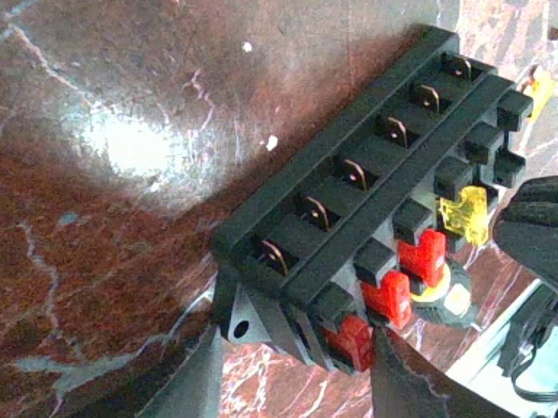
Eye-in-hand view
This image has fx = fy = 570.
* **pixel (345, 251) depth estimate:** 5.1 inches
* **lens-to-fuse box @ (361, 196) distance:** 5.4 inches
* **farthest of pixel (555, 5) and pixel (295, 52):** pixel (555, 5)
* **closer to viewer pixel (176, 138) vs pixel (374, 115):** pixel (176, 138)
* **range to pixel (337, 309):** 4.8 inches
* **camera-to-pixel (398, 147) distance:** 5.7 inches
